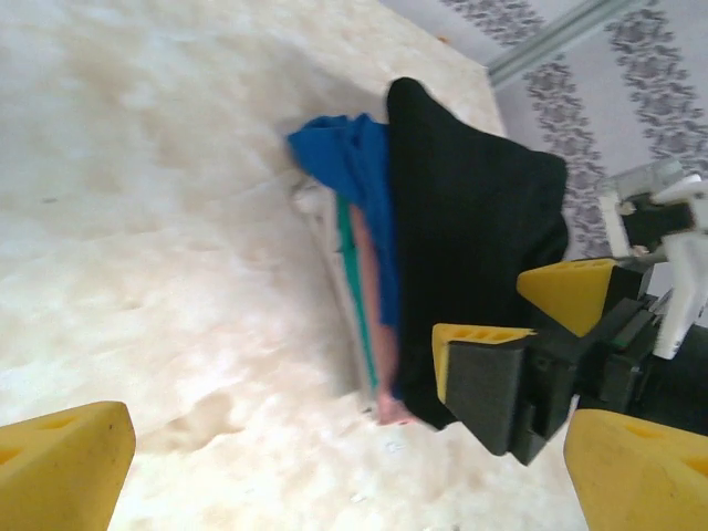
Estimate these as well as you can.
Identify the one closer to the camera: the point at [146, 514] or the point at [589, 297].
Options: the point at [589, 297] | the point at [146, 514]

the point at [146, 514]

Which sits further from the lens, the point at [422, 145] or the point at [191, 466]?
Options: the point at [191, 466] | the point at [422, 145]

the point at [422, 145]

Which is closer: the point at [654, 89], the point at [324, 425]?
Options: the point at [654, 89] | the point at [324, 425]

the point at [324, 425]

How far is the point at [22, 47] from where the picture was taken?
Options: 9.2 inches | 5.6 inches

9.2 inches

